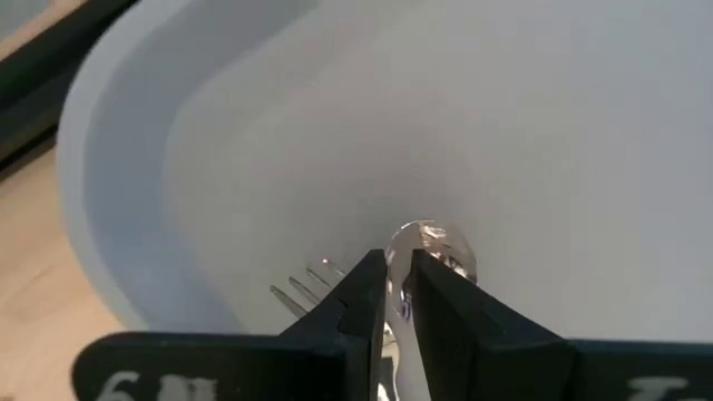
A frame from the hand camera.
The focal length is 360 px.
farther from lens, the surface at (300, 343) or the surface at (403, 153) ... the surface at (403, 153)
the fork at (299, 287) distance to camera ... 5.6 in
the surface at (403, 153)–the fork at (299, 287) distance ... 2.6 in
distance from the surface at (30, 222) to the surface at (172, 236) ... 2.2 in
